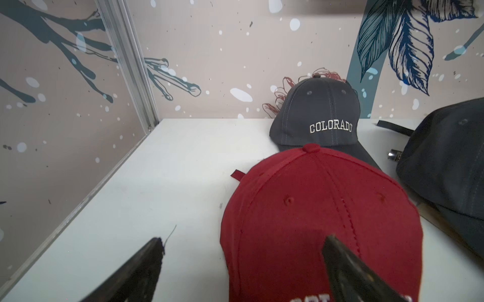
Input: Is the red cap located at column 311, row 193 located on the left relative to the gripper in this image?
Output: No
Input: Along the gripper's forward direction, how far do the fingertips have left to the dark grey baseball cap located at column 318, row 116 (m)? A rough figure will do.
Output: 0.22 m
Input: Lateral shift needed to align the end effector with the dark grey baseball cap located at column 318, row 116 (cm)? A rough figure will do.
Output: Right by 13 cm
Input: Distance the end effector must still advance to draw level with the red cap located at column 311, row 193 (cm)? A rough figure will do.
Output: 3 cm
